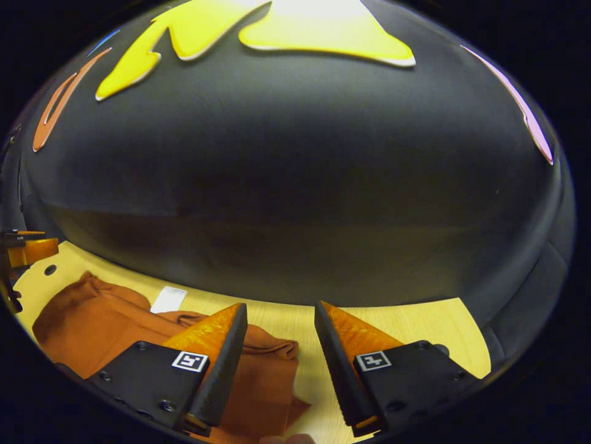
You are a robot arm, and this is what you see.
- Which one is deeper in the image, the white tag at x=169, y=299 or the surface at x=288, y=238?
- That's the white tag at x=169, y=299.
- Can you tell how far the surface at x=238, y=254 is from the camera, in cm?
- The surface at x=238, y=254 sits about 21.7 centimetres away.
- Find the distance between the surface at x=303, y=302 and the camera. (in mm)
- Around 285 millimetres.
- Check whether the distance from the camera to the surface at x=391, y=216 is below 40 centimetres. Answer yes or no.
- Yes.
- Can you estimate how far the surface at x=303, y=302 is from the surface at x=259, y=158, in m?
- Just about 0.247 metres.
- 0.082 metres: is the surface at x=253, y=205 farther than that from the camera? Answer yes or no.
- Yes.
